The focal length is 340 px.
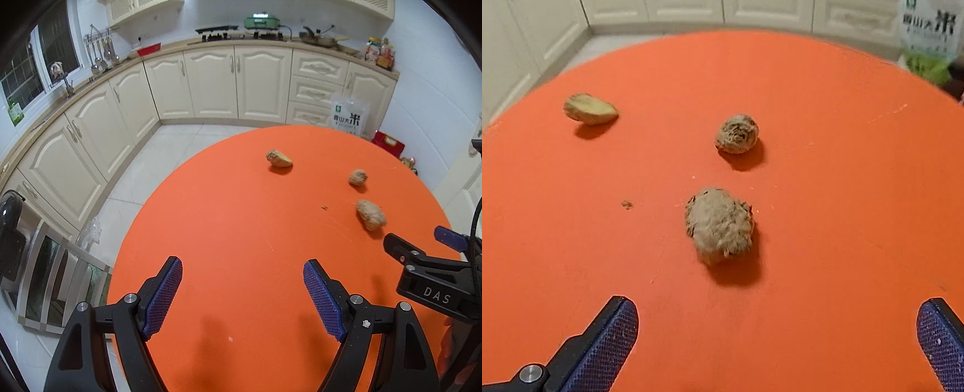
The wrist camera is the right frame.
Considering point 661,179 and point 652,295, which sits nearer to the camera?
point 652,295

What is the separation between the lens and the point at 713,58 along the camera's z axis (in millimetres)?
264

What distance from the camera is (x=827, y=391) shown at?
12.6 centimetres

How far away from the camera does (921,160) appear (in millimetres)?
187

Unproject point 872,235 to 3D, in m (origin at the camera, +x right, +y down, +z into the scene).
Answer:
(0.077, 0.020, 0.165)

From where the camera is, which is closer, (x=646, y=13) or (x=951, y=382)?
(x=951, y=382)

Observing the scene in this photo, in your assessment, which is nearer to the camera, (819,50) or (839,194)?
(839,194)

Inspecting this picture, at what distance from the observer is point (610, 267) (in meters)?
0.173

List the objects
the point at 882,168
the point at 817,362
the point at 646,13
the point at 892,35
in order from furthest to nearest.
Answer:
the point at 646,13
the point at 892,35
the point at 882,168
the point at 817,362

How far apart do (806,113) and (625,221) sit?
13.3 centimetres

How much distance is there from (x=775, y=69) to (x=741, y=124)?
0.084 metres

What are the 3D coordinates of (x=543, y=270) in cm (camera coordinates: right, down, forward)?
(-10.6, 4.1, 17.7)

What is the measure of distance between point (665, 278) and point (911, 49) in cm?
129.5

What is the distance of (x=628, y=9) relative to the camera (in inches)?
57.42

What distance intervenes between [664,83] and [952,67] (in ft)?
4.122

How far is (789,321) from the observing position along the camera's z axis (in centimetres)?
14.7

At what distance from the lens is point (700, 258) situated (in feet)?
0.559

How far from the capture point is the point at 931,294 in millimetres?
142

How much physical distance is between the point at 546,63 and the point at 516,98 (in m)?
0.232

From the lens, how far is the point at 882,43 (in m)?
1.203

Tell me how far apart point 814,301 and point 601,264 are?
11.2cm

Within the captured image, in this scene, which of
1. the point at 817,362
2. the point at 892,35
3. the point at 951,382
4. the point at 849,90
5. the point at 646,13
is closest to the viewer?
the point at 951,382

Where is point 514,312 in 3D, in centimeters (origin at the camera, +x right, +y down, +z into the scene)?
(-12.3, 6.4, 16.3)
